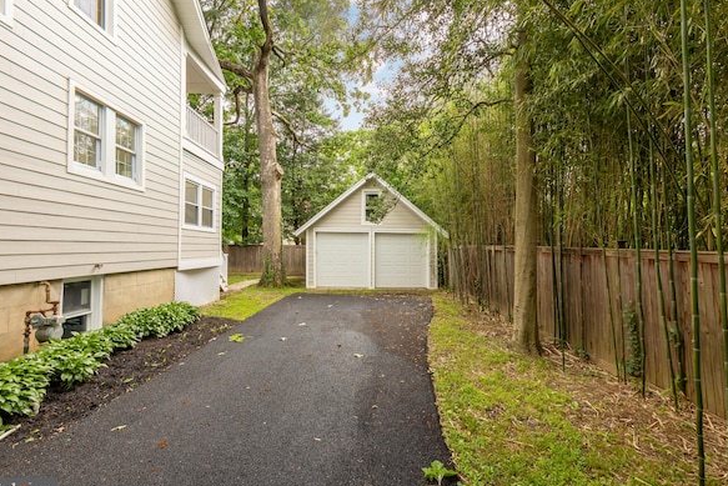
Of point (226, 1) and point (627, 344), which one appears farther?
point (226, 1)

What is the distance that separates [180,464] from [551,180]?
433cm

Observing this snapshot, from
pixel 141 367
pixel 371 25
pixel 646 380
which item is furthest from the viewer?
pixel 371 25

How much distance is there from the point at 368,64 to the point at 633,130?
384 cm

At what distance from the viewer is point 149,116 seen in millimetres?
5681

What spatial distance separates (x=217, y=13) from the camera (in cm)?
995

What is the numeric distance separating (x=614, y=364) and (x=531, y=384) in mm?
906

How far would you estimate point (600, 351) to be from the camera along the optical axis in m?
3.53

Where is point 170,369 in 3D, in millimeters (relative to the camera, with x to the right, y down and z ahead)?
(-2097, 1368, 3727)

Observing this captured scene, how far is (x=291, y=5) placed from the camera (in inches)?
430

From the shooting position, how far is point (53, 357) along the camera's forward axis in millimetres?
3126

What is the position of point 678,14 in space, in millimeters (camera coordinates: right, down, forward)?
(1933, -1403, 2010)

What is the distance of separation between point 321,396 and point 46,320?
287cm

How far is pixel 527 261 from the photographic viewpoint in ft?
13.1

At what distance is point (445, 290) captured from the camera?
1042 cm

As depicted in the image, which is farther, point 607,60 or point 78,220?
point 78,220

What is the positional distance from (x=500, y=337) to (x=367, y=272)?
6.55m

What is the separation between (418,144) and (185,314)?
15.2 ft

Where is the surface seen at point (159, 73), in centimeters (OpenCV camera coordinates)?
(-362, -302, 603)

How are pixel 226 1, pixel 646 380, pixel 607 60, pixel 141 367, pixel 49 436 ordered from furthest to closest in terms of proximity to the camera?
pixel 226 1
pixel 141 367
pixel 646 380
pixel 49 436
pixel 607 60

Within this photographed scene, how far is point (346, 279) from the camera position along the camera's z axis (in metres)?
11.1

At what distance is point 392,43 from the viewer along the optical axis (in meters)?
4.80

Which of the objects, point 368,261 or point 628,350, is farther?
point 368,261
